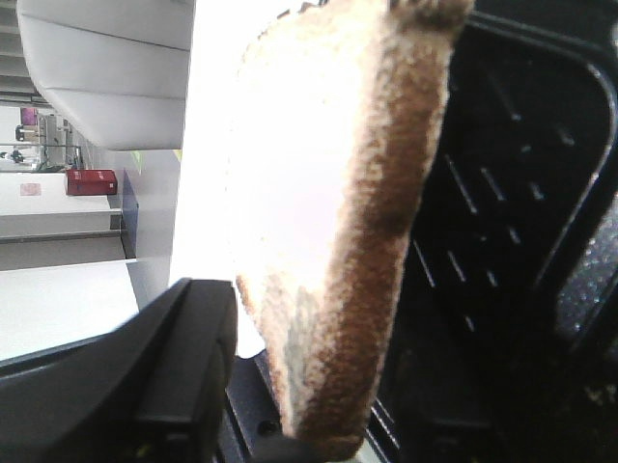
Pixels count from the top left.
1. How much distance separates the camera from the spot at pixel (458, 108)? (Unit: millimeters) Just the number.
111
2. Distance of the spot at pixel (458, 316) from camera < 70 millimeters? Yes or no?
No.
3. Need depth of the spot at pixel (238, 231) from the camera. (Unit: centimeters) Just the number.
12.4
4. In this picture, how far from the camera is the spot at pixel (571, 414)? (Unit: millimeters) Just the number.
90
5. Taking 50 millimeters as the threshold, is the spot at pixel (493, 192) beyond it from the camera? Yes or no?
Yes.
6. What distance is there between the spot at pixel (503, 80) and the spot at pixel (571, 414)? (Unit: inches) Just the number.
2.6
